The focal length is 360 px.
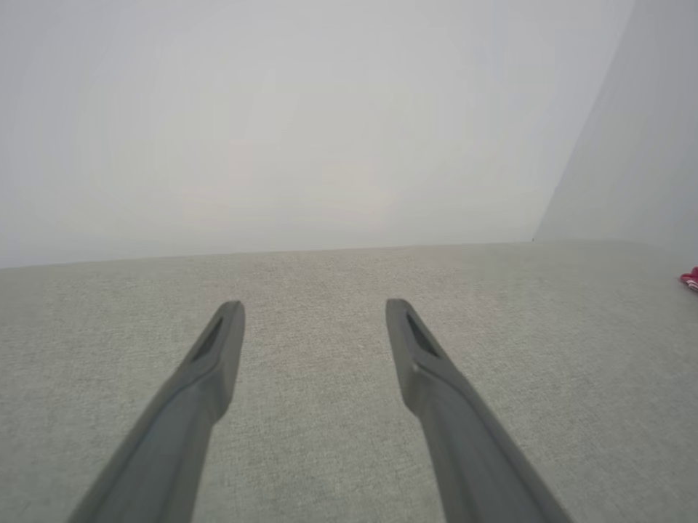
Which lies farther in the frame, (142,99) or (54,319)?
(142,99)

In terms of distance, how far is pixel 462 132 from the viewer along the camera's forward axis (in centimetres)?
60.4

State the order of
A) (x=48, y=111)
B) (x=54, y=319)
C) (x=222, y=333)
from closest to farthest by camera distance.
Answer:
(x=222, y=333) < (x=54, y=319) < (x=48, y=111)

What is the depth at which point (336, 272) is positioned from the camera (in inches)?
14.15

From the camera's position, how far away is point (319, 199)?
578mm

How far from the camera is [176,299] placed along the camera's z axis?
0.305m

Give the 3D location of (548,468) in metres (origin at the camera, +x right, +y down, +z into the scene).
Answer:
(0.117, 0.121, 0.217)

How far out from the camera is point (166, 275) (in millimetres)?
332

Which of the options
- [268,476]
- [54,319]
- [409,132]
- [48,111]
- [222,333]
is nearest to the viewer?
[222,333]

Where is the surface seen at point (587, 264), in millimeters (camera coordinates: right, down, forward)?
(280, 3, 436)

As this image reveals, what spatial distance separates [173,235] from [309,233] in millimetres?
217

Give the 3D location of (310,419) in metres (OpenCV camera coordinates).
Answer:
(-0.024, 0.098, 0.222)

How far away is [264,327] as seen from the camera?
283mm

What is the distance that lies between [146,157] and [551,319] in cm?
51.0

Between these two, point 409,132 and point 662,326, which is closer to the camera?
point 662,326

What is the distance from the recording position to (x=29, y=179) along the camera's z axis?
0.421 meters

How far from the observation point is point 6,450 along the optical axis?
184mm

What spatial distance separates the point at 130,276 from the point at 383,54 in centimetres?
43.3

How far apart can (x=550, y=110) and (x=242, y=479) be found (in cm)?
72.0

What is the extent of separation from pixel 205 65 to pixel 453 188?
1.483 feet

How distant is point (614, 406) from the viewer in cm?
26.0

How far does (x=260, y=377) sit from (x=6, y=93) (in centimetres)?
45.7

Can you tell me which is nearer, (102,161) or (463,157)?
(102,161)
